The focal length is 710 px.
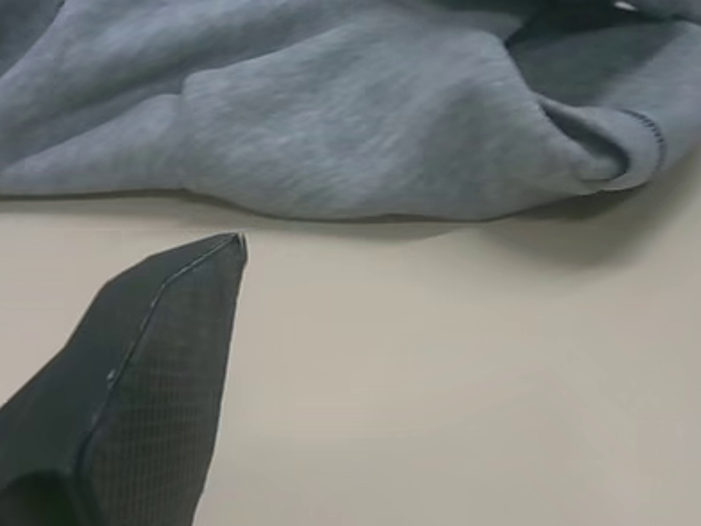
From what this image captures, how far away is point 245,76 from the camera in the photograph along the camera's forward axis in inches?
9.88

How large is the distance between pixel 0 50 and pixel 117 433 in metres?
0.250

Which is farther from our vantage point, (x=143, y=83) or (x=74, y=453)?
(x=143, y=83)

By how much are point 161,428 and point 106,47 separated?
214 millimetres

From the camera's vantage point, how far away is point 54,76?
248 mm

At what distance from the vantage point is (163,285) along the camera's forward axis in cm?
7.6

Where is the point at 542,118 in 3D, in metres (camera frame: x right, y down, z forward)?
(0.058, -0.043, 0.206)

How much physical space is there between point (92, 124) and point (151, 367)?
0.199 m

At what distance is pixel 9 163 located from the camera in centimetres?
25.4

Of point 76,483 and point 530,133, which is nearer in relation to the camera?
point 76,483

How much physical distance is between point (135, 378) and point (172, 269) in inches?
0.67

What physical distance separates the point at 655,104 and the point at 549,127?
0.186ft

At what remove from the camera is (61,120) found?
0.813 feet

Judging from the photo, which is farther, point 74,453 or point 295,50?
point 295,50

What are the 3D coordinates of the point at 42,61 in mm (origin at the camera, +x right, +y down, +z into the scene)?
(-107, -70, 248)

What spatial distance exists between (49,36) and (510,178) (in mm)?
168

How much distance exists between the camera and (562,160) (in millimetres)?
202

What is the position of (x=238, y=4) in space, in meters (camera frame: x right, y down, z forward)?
(-0.042, -0.098, 0.263)

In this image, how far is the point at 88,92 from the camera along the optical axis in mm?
247

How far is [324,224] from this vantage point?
24.2 cm

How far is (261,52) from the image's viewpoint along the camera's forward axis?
0.267 meters
